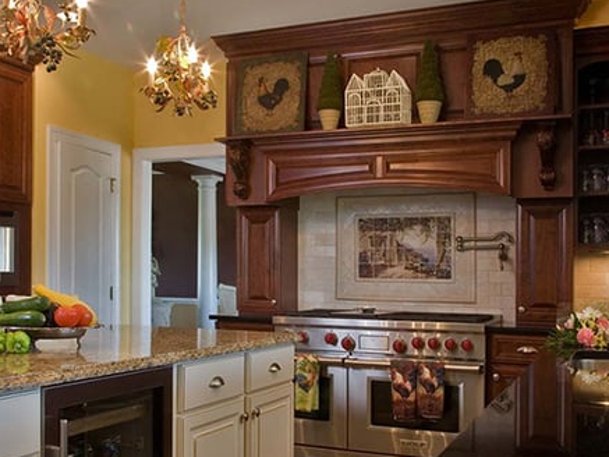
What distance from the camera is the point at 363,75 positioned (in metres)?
4.34

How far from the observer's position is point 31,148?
4531mm

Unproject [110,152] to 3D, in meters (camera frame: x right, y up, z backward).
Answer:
(-1.45, 0.57, -5.23)

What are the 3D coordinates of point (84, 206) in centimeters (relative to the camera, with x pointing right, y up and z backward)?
(-156, 15, -497)

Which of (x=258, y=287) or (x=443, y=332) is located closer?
(x=443, y=332)

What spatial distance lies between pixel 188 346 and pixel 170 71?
1343mm

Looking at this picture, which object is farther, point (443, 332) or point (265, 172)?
point (265, 172)

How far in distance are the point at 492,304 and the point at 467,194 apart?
0.72m

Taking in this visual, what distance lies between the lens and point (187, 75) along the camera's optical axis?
314cm

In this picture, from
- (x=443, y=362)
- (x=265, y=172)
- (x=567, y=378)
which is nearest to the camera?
(x=567, y=378)

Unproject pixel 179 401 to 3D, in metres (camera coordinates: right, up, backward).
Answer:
(-0.41, -0.57, -2.28)

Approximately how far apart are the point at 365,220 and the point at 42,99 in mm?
2297

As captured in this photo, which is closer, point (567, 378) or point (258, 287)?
point (567, 378)

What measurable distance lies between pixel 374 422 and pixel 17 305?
7.55ft

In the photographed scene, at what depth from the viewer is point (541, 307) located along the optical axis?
388 centimetres

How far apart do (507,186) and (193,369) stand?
90.7 inches

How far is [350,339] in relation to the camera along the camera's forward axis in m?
4.06

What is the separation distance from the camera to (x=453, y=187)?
13.1 ft

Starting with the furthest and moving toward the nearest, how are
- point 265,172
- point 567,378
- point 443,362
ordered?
point 265,172, point 443,362, point 567,378

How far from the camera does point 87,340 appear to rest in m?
2.60

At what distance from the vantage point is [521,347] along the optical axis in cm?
372

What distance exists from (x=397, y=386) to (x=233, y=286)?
5.07m

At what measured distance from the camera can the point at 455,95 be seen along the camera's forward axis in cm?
412
